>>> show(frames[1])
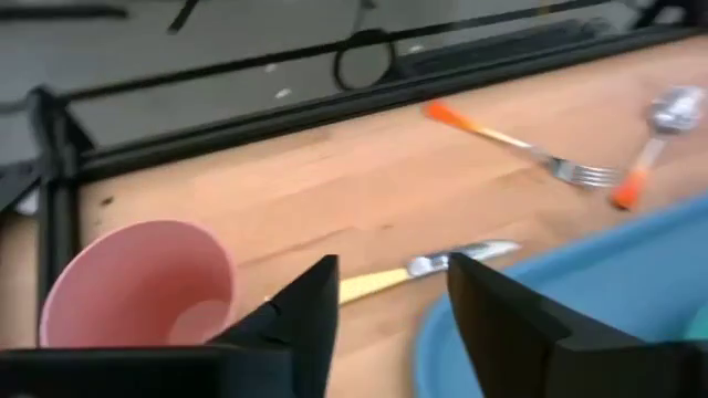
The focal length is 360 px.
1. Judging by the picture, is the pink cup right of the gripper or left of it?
left
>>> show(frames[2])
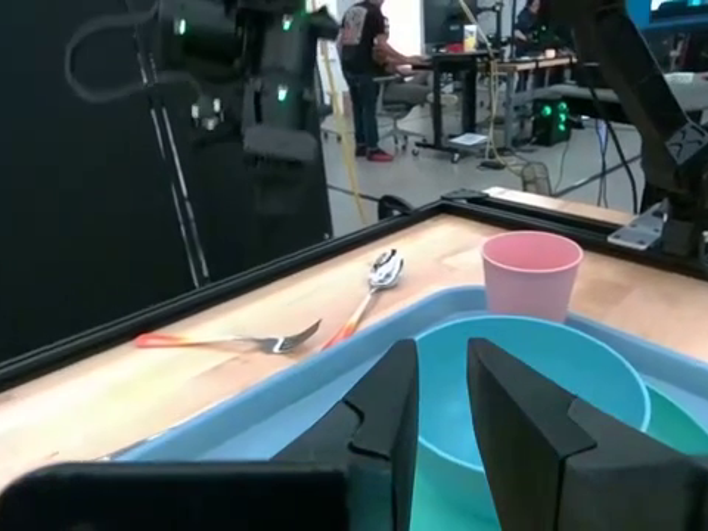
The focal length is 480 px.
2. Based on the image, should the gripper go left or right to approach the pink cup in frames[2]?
right
